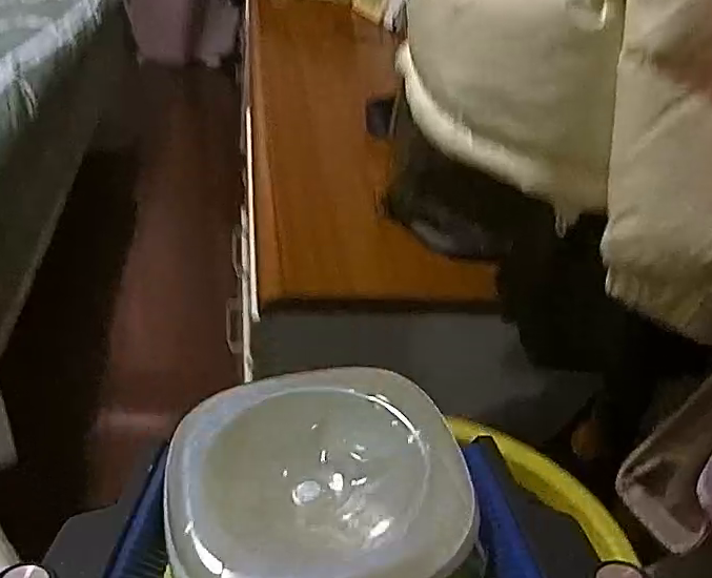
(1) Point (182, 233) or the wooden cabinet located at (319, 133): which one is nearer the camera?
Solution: It's the wooden cabinet located at (319, 133).
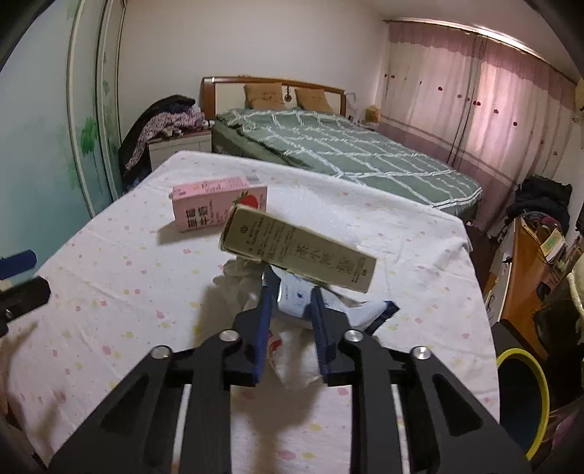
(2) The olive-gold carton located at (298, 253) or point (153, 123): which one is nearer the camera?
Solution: It's the olive-gold carton located at (298, 253).
